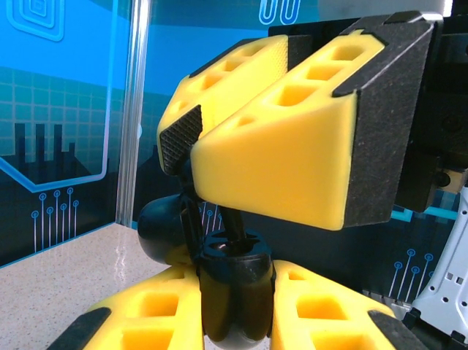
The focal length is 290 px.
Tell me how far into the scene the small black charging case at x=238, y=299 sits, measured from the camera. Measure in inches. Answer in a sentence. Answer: Relative to the camera, the small black charging case at x=238, y=299 sits at a depth of 2.8 inches.
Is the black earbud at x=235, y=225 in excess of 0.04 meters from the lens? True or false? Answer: true
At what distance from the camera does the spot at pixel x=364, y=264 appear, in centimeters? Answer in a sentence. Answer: The spot at pixel x=364, y=264 sits 69.8 centimeters from the camera.
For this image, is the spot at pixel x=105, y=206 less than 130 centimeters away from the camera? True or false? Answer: true
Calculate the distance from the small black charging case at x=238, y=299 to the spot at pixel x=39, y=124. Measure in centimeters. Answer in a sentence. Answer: From the small black charging case at x=238, y=299 to the spot at pixel x=39, y=124 it is 71.4 centimeters.
